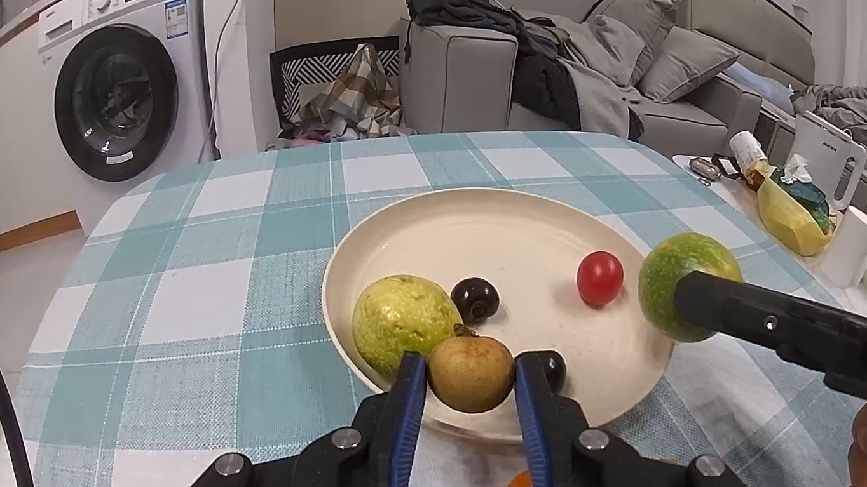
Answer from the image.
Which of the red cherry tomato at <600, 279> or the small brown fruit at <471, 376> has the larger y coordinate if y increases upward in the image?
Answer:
The red cherry tomato
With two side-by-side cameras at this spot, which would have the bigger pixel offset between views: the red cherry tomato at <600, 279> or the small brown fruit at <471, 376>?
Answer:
The small brown fruit
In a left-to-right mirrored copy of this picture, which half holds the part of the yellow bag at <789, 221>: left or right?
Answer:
Left
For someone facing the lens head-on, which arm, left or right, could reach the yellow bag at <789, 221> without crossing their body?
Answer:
Left
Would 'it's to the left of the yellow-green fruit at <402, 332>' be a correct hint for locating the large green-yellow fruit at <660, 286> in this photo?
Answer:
No
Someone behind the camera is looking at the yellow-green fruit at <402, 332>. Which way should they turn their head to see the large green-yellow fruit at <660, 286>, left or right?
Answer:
Right
